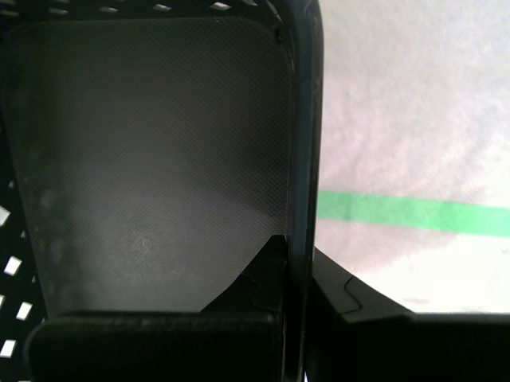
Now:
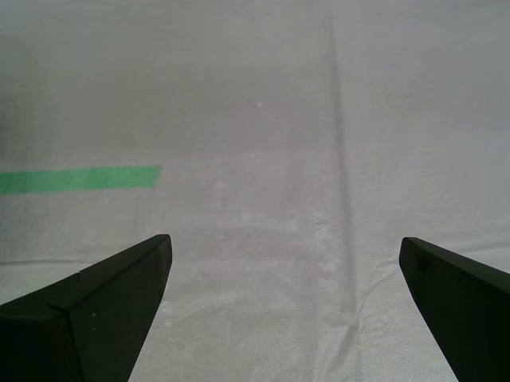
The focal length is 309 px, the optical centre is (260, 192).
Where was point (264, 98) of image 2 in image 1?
out of view
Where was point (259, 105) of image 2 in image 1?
out of view
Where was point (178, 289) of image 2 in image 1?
out of view
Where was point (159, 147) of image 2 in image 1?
out of view
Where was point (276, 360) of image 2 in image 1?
out of view
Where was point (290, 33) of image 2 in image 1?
out of view
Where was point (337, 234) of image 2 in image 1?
out of view
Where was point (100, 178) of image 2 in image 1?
[454, 216]
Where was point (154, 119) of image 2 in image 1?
out of view
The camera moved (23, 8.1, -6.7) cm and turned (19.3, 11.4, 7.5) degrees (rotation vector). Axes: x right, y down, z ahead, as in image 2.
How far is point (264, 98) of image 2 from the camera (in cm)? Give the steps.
In image 1: out of view, so can't triangulate
Estimated depth ~ 28.1 cm
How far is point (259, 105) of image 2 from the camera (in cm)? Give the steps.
In image 1: out of view, so can't triangulate
Estimated depth ~ 28.1 cm
